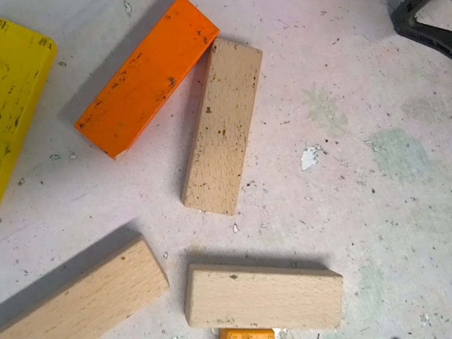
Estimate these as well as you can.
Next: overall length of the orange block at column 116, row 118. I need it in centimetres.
8.6
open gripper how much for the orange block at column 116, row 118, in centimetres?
2.8
